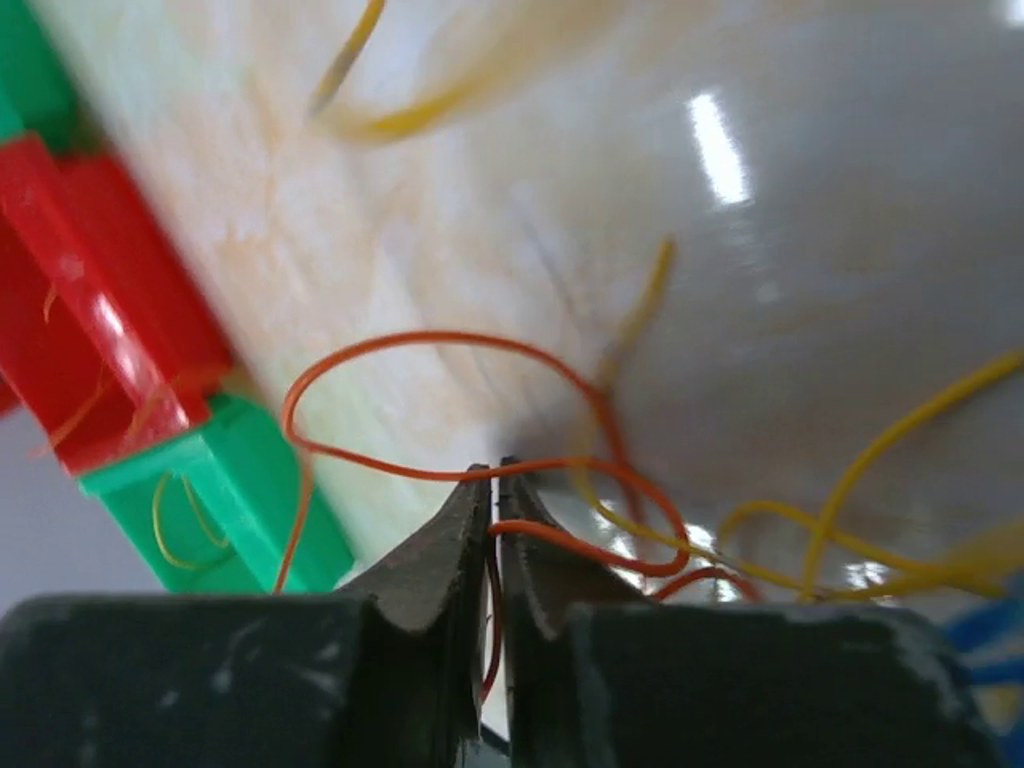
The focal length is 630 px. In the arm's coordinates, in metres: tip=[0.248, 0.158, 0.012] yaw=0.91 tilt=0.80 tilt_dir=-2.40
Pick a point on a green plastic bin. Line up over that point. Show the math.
Green plastic bin: pixel (240, 468)
Where the gripper would land: (505, 467)
Offset right in the image ≈ -0.135 m
Offset up in the image ≈ -0.095 m
Image right, in the arm's axes = (cos(yaw), sin(yaw)) = (cos(0.91), sin(0.91)) = (0.614, 0.790)
Image up, in the arm's axes = (-sin(yaw), cos(yaw)) = (-0.790, 0.614)
Move = offset right · image right + offset up · image up = -0.135 · (0.614, 0.790) + (-0.095) · (-0.790, 0.614) = (-0.008, -0.165) m
Goal = tip + move = (0.248, 0.158) + (-0.008, -0.165) = (0.240, -0.007) m
Distance to move = √((-0.008)² + (-0.165)²) = 0.165 m
Already lined up (within 0.02 m)? 0.165 ≥ 0.02, so no
